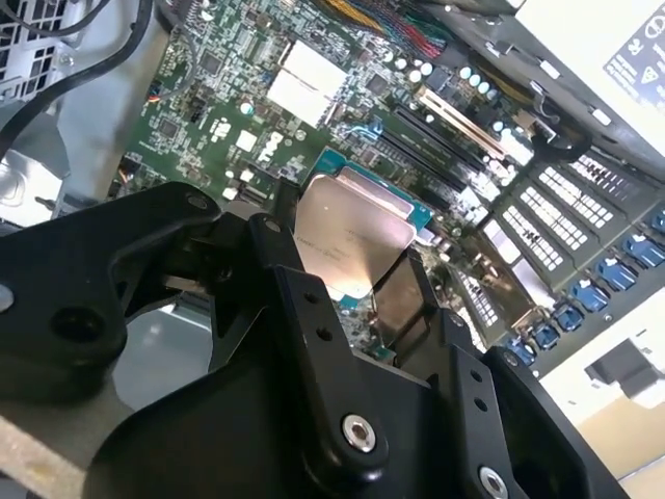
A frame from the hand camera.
### How much distance separates the camera from the spot at (645, 448)? (Unit: centimeters)
234 cm

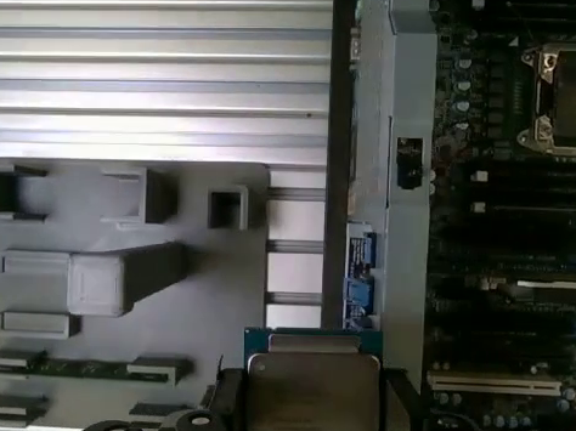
### How much distance separates the camera from the cpu seen at (314, 409)? (Unit: centimeters)
15 cm

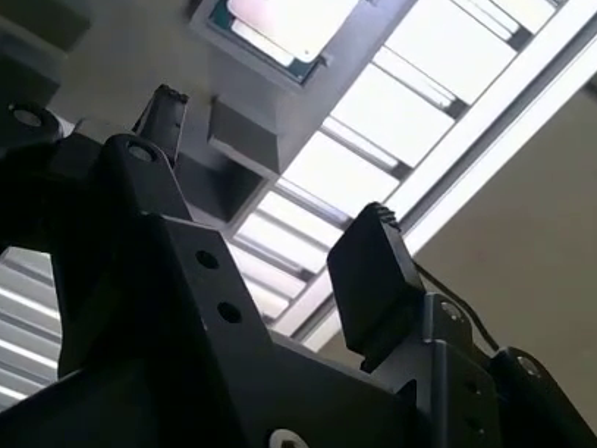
### How much distance separates the camera from the spot at (480, 159)? (Unit: centimeters)
29 cm

